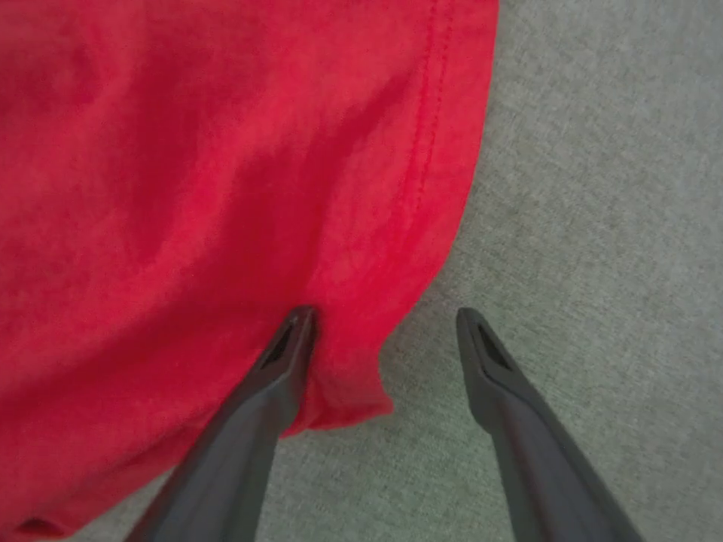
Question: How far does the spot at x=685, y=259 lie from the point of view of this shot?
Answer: About 0.13 meters from the camera.

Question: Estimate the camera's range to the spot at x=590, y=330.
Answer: It's 0.12 meters away.

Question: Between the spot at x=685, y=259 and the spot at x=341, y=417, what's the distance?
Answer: Best guess: 0.13 meters.

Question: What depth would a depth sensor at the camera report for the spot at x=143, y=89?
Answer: Roughly 0.10 meters.

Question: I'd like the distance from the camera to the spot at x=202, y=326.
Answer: About 0.10 meters.

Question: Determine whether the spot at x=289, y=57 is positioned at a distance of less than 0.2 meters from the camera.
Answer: yes

